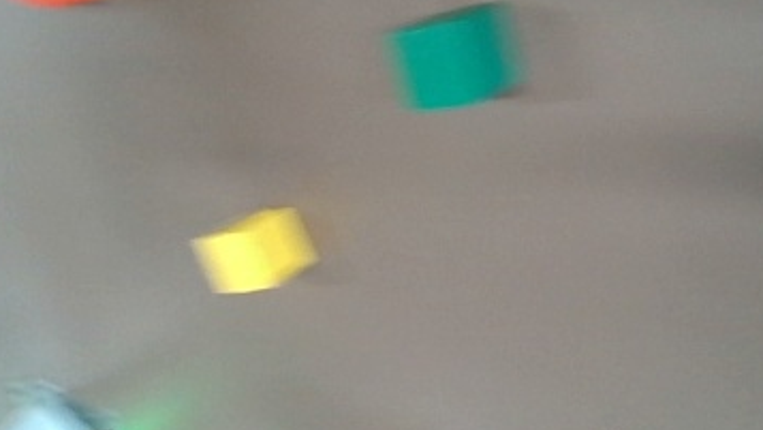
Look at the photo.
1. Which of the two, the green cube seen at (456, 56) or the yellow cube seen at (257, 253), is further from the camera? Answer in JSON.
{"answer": "yellow cube"}
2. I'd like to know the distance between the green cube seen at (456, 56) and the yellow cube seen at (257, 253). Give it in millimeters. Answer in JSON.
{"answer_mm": 263}
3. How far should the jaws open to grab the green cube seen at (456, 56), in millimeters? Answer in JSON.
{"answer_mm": 52}
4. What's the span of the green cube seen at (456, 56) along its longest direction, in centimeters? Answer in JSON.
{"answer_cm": 7.3}
